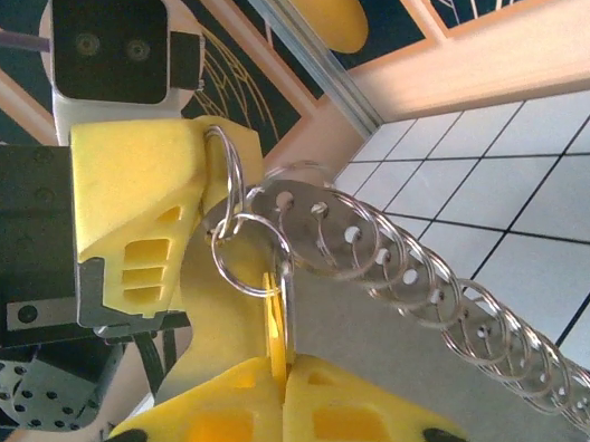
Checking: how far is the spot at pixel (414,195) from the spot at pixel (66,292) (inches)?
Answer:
Looks like 19.3in.
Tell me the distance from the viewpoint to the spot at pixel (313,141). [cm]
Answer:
83.6cm or so.
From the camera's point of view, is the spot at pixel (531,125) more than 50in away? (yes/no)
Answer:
No.
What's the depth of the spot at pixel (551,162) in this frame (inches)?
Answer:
Its depth is about 17.6in.
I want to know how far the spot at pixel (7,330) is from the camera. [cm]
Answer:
It's about 14.2cm away.
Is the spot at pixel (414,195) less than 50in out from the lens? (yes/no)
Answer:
Yes.
